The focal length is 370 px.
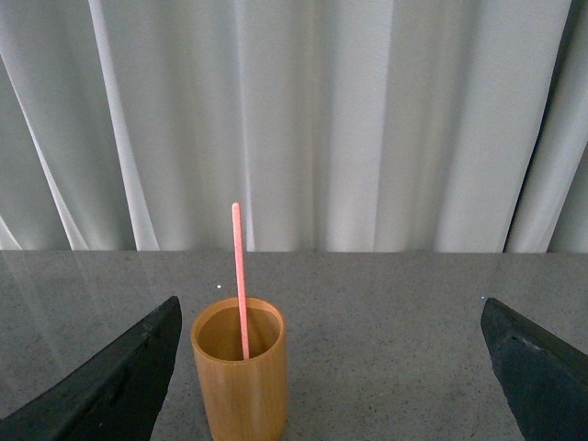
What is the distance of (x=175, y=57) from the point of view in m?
0.51

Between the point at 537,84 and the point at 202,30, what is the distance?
1.544 ft

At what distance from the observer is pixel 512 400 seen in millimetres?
88

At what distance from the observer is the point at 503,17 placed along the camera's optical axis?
0.47 meters

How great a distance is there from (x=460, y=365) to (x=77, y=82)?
649 millimetres

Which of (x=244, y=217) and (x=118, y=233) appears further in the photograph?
(x=118, y=233)

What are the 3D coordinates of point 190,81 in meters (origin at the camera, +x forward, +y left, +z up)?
(0.538, 0.153, 0.213)

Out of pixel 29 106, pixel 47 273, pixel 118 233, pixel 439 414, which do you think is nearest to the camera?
pixel 439 414

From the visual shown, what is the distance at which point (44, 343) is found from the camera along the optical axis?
47.4 centimetres

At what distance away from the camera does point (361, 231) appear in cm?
62.6

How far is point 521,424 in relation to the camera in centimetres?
8.5

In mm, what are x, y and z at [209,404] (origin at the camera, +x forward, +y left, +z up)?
(321, 75, -159)

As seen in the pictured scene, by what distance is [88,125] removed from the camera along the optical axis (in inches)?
22.38

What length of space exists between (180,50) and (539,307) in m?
0.63

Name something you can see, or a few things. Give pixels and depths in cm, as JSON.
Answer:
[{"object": "chopstick", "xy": [240, 276], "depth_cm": 34.1}, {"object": "holder", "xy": [240, 386], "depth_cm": 29.3}]

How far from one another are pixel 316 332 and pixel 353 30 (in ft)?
1.30

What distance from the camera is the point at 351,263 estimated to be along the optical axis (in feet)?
2.02

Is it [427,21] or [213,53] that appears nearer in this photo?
[427,21]
